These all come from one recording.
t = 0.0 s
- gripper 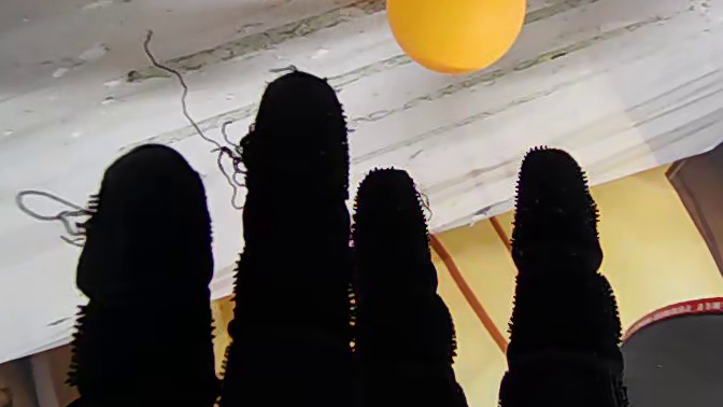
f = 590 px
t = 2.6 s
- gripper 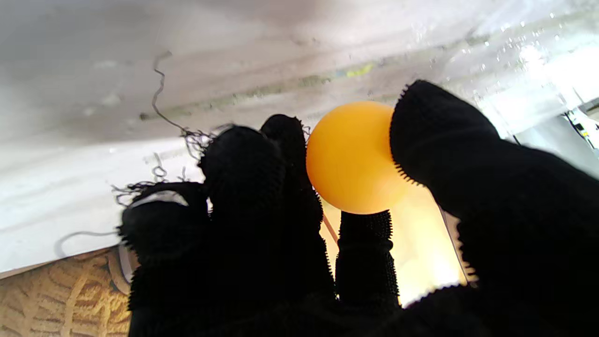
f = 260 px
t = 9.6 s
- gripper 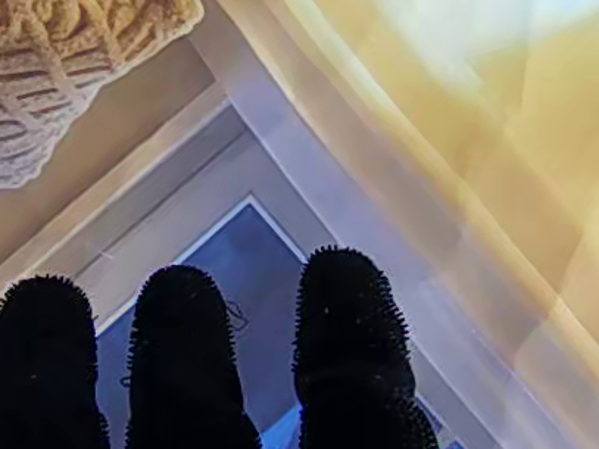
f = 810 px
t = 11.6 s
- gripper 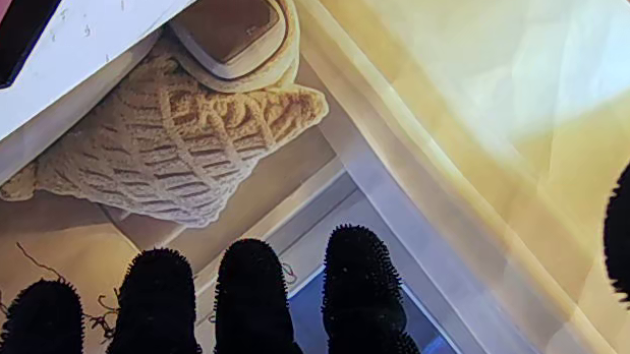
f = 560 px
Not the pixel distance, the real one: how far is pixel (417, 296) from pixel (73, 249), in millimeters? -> Approximately 340 mm
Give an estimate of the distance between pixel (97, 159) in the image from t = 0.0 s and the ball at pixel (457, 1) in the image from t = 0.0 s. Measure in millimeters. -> Approximately 137 mm
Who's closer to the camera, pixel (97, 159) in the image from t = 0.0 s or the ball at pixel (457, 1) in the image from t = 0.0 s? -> The ball at pixel (457, 1) in the image from t = 0.0 s
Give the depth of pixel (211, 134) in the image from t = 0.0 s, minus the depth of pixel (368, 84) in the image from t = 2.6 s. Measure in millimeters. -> 73 mm
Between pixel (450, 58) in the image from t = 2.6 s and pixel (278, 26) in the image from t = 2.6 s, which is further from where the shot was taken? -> Pixel (450, 58) in the image from t = 2.6 s
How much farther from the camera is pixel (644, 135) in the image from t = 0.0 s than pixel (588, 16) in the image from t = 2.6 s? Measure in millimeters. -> 372 mm
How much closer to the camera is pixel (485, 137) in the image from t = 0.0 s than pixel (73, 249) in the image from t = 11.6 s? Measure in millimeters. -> 157 mm
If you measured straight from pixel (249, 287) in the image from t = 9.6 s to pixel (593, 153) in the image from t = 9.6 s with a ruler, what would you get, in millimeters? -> Approximately 281 mm
